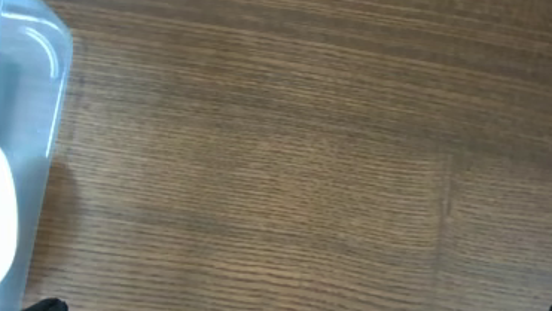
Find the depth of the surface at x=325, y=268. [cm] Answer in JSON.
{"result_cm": 22.3}

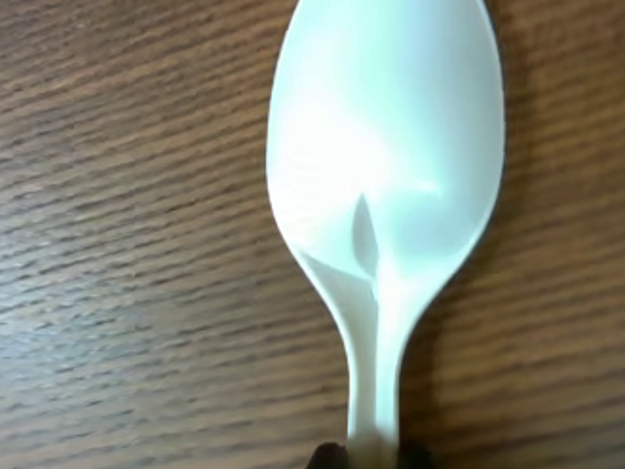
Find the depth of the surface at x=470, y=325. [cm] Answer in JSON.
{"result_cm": 9.5}

